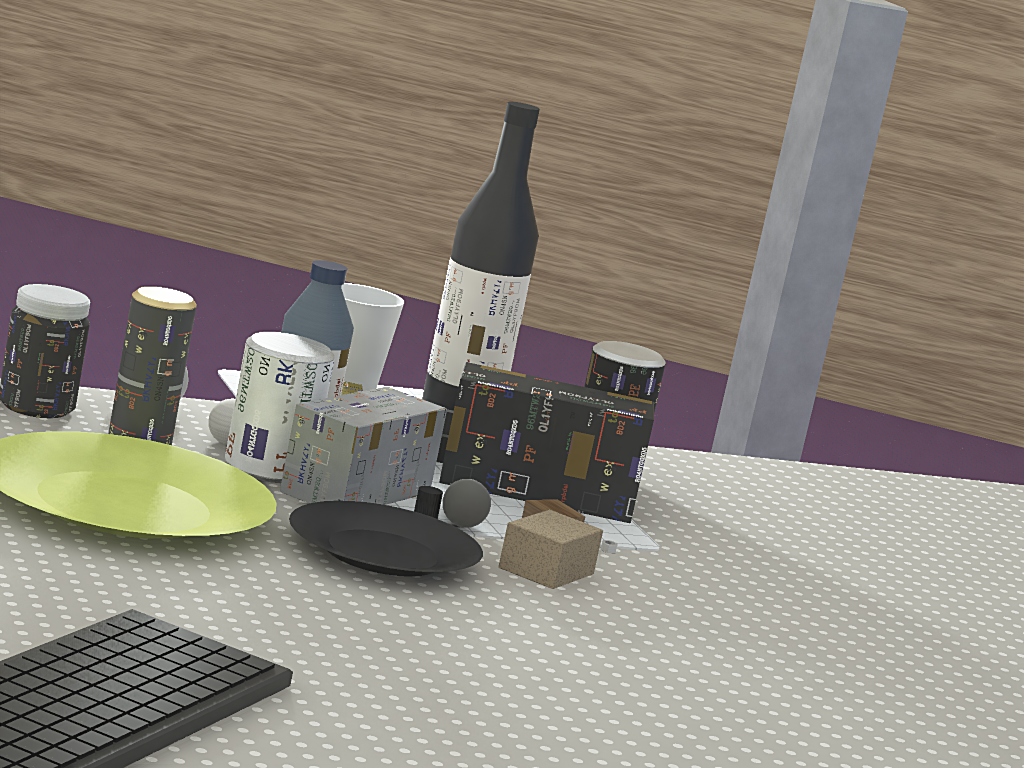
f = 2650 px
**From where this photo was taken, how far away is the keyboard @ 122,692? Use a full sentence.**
The keyboard @ 122,692 appears at a camera distance of 5.4 ft.

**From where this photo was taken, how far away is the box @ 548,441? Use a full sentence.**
The box @ 548,441 appears at a camera distance of 7.4 ft.

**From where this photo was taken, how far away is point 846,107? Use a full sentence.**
Point 846,107 appears at a camera distance of 12.6 ft.

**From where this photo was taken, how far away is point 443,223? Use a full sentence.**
Point 443,223 appears at a camera distance of 18.8 ft.

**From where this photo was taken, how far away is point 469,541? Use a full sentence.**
Point 469,541 appears at a camera distance of 6.8 ft.

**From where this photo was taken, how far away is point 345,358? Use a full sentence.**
Point 345,358 appears at a camera distance of 7.4 ft.

